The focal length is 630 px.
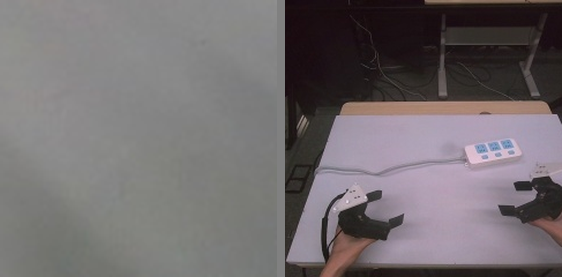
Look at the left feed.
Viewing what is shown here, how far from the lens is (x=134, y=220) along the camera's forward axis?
0.187 meters

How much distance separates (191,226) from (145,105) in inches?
1.55

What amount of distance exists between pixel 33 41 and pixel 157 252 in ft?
0.263

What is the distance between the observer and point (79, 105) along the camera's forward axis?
0.203m

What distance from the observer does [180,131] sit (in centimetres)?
19.8

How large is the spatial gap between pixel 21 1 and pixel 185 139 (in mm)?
76

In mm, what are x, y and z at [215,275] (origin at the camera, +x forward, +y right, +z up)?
(181, 18, -35)

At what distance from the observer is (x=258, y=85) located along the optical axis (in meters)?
0.204

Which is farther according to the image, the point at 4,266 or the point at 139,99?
the point at 139,99

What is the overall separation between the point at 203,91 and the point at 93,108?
0.109ft

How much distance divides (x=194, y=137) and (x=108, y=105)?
2.7cm

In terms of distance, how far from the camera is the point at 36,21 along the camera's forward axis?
8.52 inches

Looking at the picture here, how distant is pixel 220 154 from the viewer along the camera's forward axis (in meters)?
0.195

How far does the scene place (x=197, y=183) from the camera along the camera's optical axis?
191 mm

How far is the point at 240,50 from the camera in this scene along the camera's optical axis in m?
0.210

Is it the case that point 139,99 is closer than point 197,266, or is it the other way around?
point 197,266

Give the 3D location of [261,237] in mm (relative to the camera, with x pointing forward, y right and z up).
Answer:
(185, 31, -26)

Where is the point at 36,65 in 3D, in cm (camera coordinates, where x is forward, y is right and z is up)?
(20.9, -3.4, 2.4)

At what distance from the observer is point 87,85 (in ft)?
0.674

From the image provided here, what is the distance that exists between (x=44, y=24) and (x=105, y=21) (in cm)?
2.1
